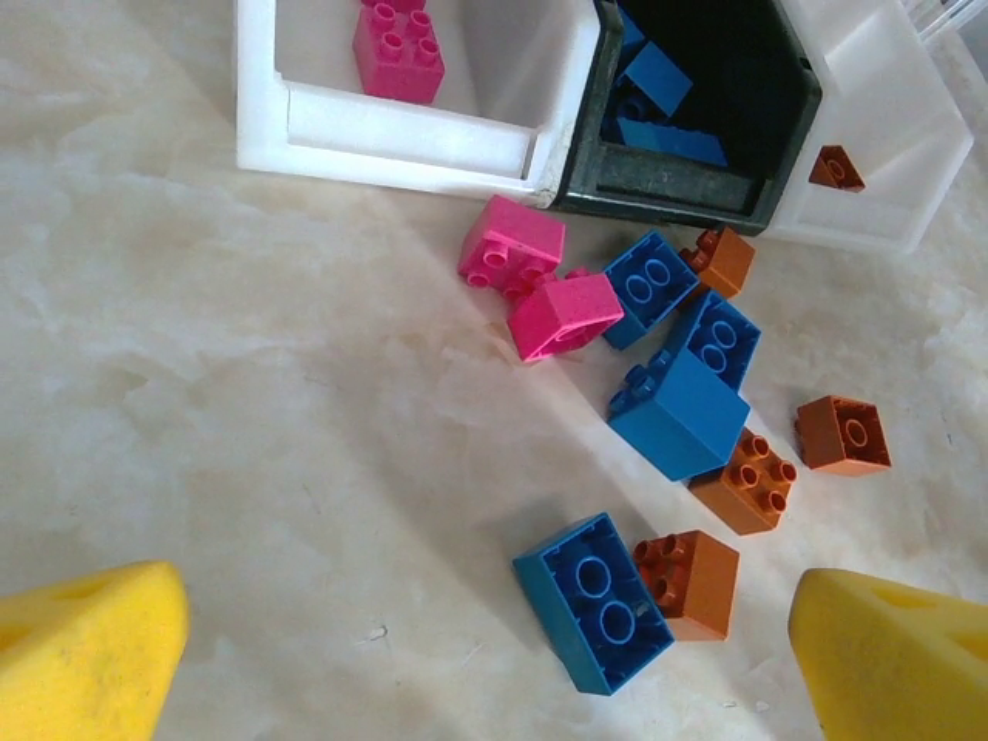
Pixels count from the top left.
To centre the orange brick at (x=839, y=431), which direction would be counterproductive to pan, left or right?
Left

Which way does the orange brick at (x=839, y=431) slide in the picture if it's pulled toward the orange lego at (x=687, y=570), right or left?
Left

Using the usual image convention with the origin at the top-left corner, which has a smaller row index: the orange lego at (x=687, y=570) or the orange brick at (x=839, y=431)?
The orange brick

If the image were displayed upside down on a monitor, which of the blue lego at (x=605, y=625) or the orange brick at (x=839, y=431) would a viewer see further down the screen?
The orange brick

